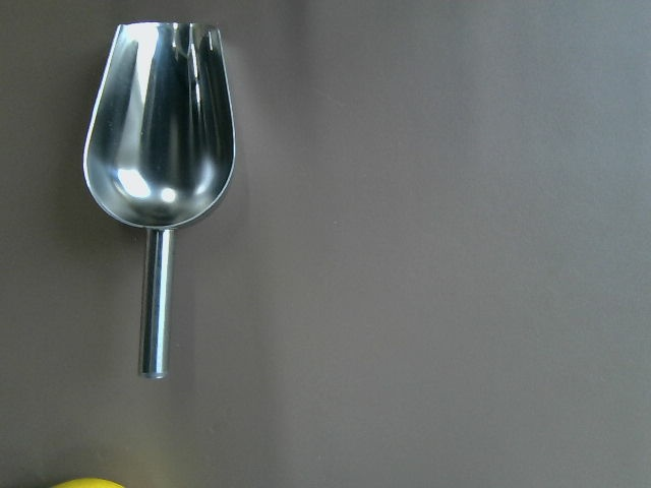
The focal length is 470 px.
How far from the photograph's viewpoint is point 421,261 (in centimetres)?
34.1

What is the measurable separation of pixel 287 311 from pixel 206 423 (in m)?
0.106

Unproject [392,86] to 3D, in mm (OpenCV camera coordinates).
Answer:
(46, -110, 331)

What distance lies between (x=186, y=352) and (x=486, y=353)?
0.222 m

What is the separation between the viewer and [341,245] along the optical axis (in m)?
0.342

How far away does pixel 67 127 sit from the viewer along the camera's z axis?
337 mm

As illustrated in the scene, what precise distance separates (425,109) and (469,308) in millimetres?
147

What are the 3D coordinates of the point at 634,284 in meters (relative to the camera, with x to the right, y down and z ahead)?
(0.222, 0.030, 0.339)

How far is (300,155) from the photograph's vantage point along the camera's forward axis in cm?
33.6

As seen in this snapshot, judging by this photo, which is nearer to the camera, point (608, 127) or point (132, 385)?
point (608, 127)

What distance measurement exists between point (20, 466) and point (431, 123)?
404 mm

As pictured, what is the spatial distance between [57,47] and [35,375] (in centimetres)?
24.2

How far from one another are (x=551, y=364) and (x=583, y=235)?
9.7 cm

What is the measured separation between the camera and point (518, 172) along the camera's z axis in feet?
1.095

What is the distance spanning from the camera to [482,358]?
0.346 metres

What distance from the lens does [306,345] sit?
0.348 m

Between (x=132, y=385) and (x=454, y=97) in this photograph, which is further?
(x=132, y=385)

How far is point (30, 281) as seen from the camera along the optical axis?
348 mm

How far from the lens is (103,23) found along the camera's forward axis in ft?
1.083

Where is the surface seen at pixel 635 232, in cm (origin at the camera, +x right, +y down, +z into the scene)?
(22.1, -0.7, 33.6)
